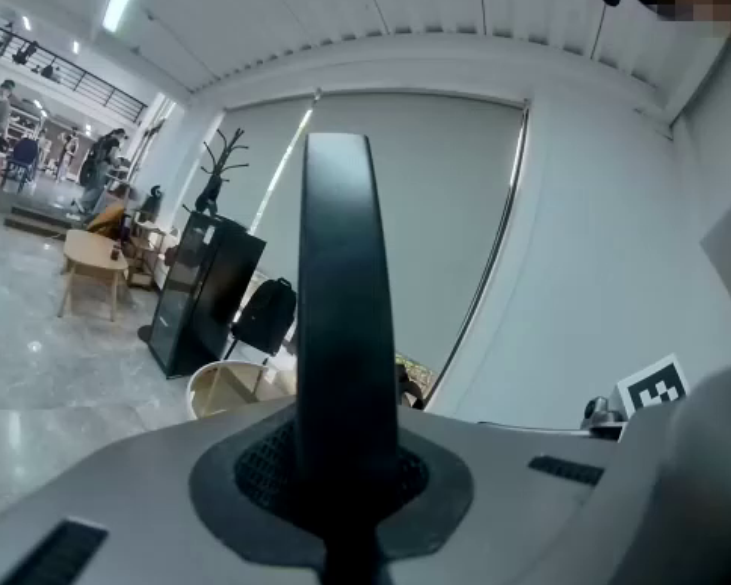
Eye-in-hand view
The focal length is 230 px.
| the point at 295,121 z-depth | 1.9 metres |
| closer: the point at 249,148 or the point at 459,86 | The point at 459,86 |
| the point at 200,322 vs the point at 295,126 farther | The point at 295,126 |
